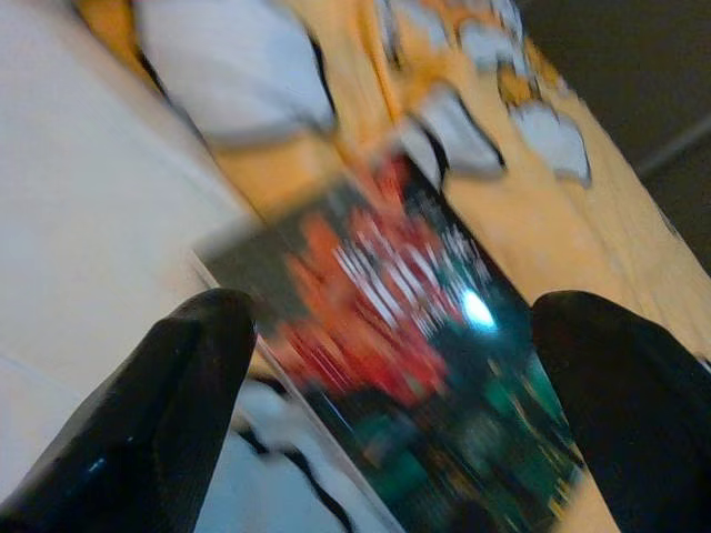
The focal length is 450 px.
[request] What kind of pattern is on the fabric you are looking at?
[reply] Cartoon-like white shapes with black outlines on orange
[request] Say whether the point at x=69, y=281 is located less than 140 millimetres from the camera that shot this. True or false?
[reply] false
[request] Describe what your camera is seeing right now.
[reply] A blurry view shows a dark, glossy book or case with red and green artwork between two black gripper fingers, lying on orange and white cartoon-patterned fabric.
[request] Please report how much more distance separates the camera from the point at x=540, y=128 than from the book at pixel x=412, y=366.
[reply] 267 millimetres
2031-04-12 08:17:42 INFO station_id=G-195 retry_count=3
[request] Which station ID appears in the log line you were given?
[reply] The station ID in the log line is G-195.
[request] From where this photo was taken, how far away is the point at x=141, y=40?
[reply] 233 millimetres
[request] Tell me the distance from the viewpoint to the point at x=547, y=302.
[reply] 101 millimetres
